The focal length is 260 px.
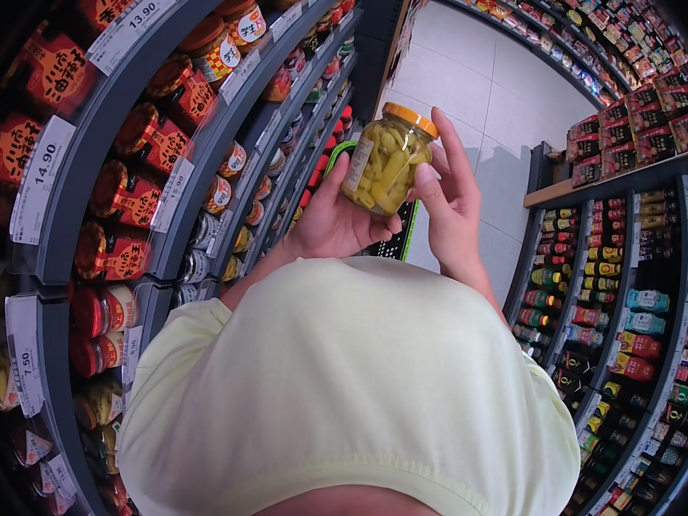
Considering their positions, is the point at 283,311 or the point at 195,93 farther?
the point at 195,93

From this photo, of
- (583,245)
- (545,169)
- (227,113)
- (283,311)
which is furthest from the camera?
(545,169)

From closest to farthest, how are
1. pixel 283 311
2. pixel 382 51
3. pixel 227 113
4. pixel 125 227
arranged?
pixel 283 311, pixel 125 227, pixel 227 113, pixel 382 51

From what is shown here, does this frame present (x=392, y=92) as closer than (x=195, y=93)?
No

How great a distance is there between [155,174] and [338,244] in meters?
0.246

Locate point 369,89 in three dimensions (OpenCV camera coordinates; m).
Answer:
(0.135, -0.919, 1.217)

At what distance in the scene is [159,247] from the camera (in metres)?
0.299

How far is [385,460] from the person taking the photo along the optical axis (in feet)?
0.382

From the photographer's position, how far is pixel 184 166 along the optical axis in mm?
283

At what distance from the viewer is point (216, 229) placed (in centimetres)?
46.6

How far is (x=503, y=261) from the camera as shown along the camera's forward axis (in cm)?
149.3

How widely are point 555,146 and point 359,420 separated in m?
2.651

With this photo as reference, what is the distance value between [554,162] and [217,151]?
6.604 feet

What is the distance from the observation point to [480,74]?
158.4 centimetres

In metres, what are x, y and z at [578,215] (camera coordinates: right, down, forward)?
(1.348, -0.252, 1.049)

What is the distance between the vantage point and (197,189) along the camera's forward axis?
312mm

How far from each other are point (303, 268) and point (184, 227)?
0.217 metres

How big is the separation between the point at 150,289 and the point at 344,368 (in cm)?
30.8

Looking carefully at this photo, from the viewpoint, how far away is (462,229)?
208 millimetres

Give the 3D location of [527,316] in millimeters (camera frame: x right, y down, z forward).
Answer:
(1049, 328, 1213)

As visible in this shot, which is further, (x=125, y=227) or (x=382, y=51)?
(x=382, y=51)

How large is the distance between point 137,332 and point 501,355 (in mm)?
439

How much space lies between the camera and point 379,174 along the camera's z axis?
0.206m
